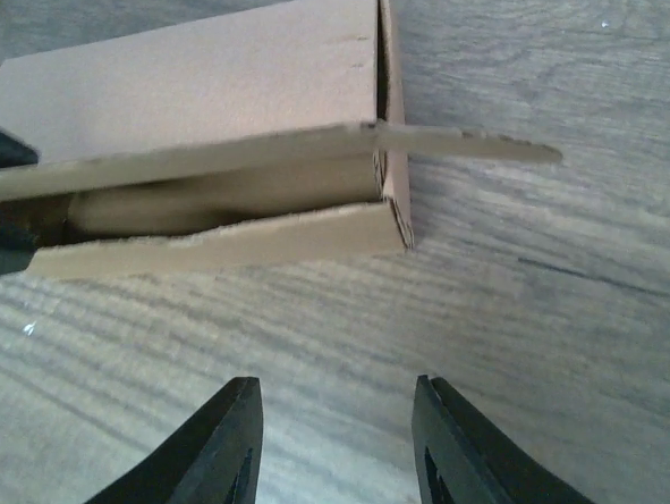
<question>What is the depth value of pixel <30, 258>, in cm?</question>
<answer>11.2 cm.</answer>
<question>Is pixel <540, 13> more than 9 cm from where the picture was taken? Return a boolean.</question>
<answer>True</answer>
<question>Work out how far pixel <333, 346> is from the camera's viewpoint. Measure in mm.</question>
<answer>180 mm.</answer>
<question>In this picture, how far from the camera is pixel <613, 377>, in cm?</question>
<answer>15.5 cm.</answer>
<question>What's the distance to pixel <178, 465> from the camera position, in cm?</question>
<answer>5.8 cm.</answer>
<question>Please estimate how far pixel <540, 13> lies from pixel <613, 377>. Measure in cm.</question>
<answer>16.4 cm.</answer>
